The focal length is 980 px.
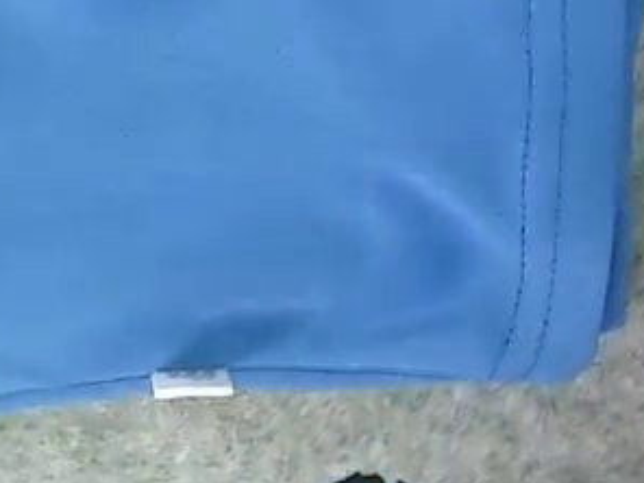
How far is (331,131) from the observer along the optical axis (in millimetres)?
175

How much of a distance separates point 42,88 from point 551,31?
0.284 ft

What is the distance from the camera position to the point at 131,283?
0.599 ft

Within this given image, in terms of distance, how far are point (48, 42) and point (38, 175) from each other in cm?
2.2

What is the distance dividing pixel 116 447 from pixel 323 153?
9.2 cm

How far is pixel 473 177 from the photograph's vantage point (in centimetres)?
17.4

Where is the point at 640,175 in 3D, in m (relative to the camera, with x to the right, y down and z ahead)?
(0.063, -0.014, 0.191)

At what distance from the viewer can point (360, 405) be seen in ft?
0.704

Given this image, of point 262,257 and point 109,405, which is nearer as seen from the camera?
point 262,257

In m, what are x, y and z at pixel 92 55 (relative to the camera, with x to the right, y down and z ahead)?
(-0.038, -0.031, 0.177)

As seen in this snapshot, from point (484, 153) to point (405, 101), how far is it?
1.6cm

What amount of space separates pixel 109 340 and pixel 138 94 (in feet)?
0.145

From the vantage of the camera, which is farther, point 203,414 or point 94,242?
point 203,414

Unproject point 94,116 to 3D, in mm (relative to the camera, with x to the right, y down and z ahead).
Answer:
(-38, -21, 178)

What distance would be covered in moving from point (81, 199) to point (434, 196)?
0.202ft

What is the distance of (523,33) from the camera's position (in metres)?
0.167

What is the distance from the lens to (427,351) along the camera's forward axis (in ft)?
0.604

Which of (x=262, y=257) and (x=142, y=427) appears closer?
(x=262, y=257)

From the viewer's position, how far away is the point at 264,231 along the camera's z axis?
0.180m

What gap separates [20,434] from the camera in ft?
0.750

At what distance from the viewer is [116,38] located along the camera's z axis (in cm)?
17.6
